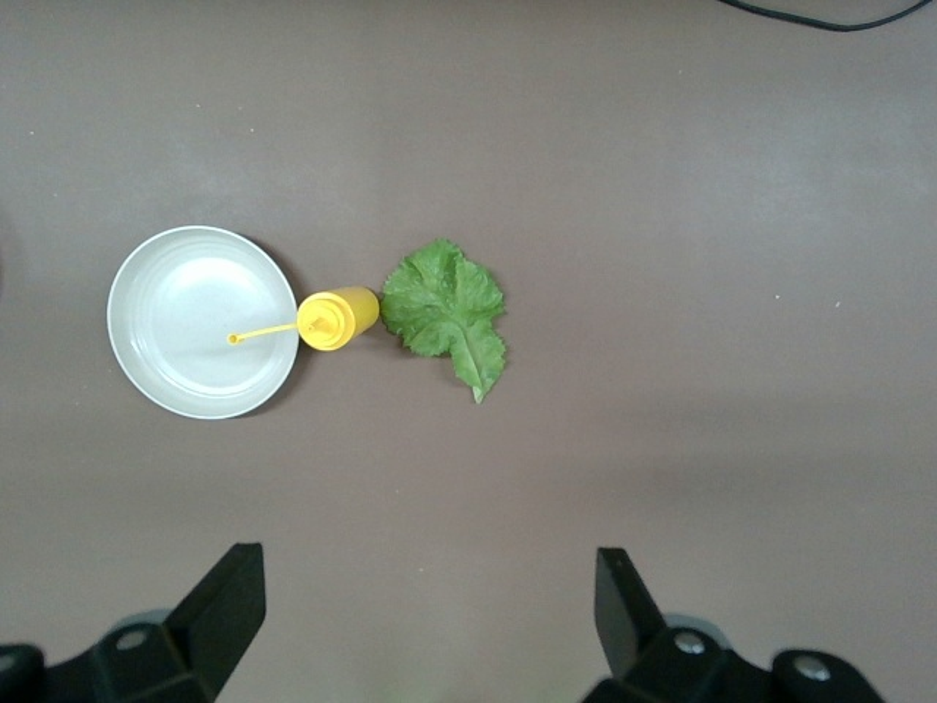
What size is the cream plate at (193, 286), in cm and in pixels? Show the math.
True span: about 19.7 cm
Opposite edges: (202, 227), (202, 418)
Span in pixels = 418 - 227 = 191 px
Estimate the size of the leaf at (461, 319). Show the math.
True span: about 14.0 cm
Opposite edges: (397, 269), (504, 353)
Span in pixels = sqrt((504 - 397)^2 + (353 - 269)^2) = 136 px
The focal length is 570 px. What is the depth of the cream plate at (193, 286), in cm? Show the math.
Depth = focal length * true span / span in pixels = 570 * 19.7 / 191 = 58.8 cm
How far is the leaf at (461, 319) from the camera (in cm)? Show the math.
Depth = focal length * true span / span in pixels = 570 * 14.0 / 136 = 58.7 cm
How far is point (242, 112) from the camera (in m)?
0.569
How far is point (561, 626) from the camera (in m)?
0.649
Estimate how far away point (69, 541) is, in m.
0.639
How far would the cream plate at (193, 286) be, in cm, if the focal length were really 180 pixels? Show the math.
Depth = focal length * true span / span in pixels = 180 * 19.7 / 191 = 18.6 cm
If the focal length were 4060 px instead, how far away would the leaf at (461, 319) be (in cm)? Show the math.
Depth = focal length * true span / span in pixels = 4060 * 14.0 / 136 = 417.9 cm
